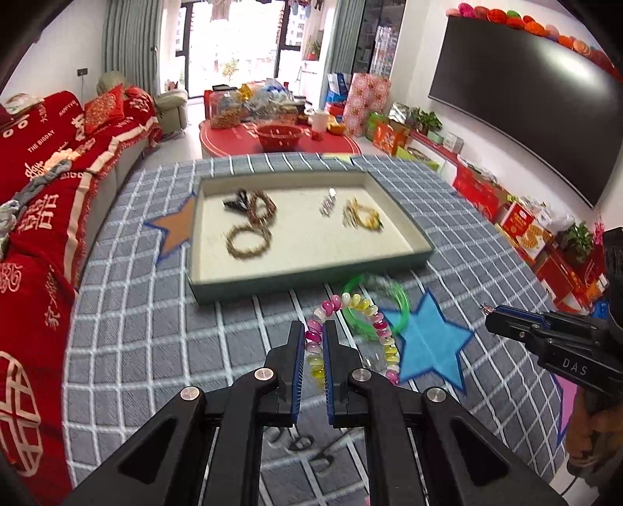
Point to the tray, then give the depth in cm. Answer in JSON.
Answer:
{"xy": [311, 276], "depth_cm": 24.0}

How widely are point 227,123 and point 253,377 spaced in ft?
3.95

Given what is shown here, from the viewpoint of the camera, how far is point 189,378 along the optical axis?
0.17m

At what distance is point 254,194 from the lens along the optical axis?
0.32 meters

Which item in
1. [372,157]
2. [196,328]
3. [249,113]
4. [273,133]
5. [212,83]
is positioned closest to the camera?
[196,328]

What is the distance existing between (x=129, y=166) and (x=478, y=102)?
107.45 inches

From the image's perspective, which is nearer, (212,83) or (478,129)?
(478,129)

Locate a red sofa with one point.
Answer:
[46,194]

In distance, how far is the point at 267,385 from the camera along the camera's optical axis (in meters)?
0.07

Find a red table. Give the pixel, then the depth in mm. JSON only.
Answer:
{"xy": [235, 141], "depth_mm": 831}

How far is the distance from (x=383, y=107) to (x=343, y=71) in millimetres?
1065

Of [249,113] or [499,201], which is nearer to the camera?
[249,113]

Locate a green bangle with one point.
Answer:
(385, 311)

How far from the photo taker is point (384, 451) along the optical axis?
46mm

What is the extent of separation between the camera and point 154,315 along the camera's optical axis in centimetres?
20.5

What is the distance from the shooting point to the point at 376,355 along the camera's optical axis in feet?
0.70

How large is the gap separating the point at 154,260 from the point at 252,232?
13.3 cm

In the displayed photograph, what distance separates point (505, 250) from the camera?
37.6 centimetres

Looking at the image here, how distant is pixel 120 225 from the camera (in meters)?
0.28

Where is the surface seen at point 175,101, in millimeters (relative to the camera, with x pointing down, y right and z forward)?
(-1566, -1318, 1585)

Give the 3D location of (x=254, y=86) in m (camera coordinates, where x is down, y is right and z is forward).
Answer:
(-1.152, -0.382, 1.193)
